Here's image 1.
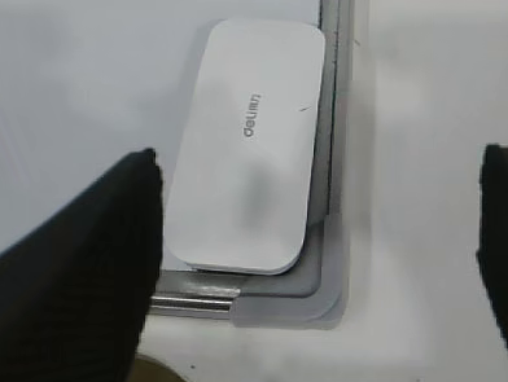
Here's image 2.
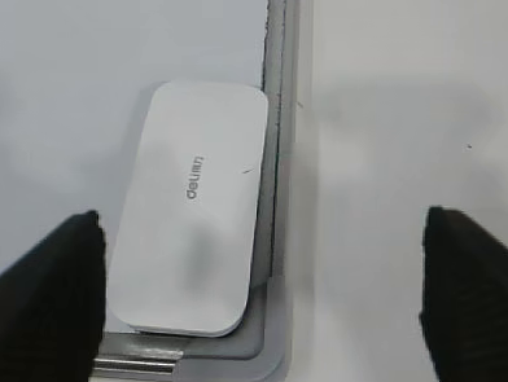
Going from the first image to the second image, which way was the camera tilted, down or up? up
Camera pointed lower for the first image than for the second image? yes
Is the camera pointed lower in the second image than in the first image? no
